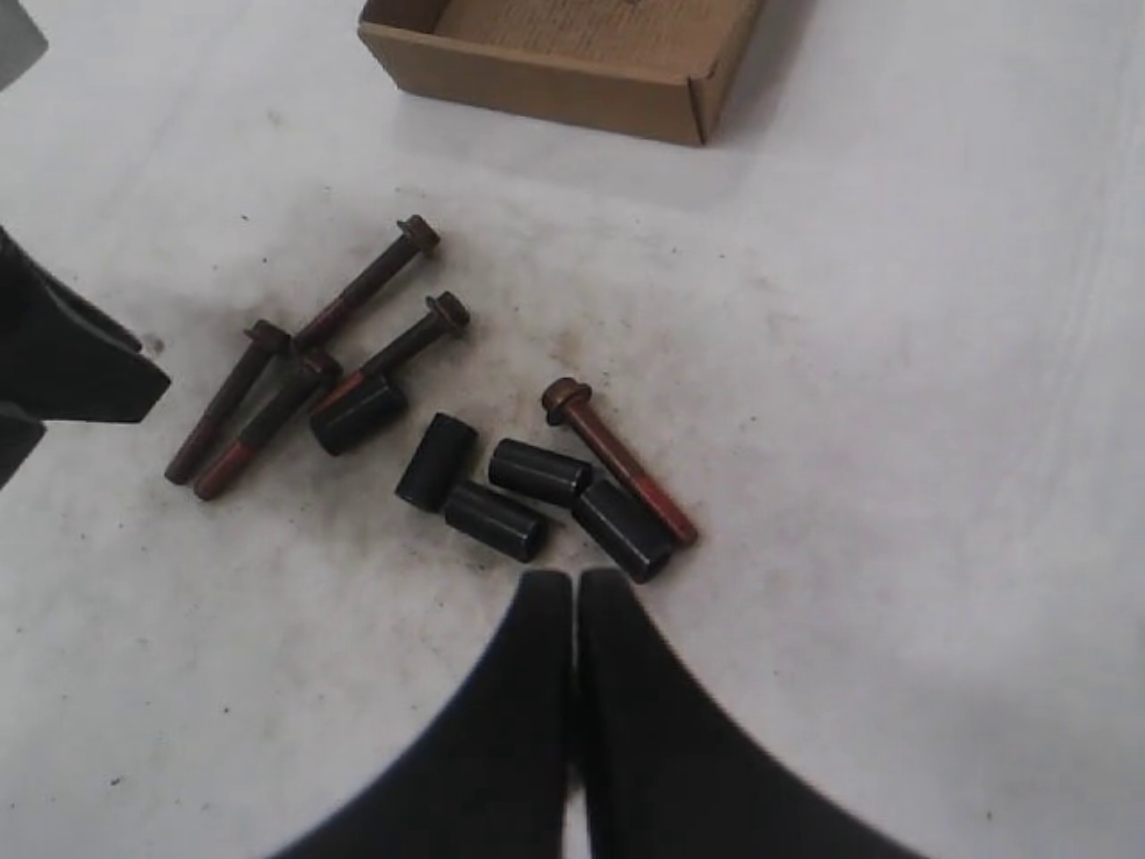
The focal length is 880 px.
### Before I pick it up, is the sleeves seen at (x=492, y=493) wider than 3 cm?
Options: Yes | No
No

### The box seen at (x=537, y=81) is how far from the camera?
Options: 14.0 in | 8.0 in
14.0 in

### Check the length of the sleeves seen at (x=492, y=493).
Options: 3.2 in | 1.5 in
1.5 in

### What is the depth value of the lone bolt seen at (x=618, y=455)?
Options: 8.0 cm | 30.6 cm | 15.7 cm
30.6 cm

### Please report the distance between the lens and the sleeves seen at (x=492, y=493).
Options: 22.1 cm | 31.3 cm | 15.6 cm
31.3 cm

